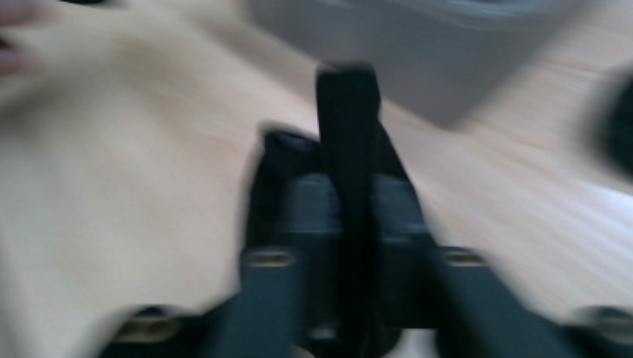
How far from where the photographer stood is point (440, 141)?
20.9cm

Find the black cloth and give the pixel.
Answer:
(270, 177)

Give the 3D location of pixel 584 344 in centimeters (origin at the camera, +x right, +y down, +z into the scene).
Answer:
(4.0, 2.5, 5.2)

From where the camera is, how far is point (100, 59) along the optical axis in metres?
0.29

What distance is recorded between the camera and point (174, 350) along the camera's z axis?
5.1 centimetres

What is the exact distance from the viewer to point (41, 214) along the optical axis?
20.1cm

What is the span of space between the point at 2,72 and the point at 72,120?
45 millimetres

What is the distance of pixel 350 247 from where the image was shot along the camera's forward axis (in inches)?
3.38

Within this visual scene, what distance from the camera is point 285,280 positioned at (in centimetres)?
6.3

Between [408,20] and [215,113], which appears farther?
[215,113]

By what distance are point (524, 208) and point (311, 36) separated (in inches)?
6.75

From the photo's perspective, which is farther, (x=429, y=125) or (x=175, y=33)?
(x=175, y=33)

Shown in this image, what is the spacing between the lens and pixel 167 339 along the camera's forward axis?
0.175ft

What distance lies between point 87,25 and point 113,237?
0.25 meters

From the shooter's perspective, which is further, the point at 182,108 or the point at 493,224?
the point at 182,108

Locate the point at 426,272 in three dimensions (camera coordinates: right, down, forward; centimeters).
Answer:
(2.2, 1.9, 7.0)

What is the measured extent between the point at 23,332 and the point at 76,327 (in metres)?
0.02

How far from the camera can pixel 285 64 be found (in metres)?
0.27
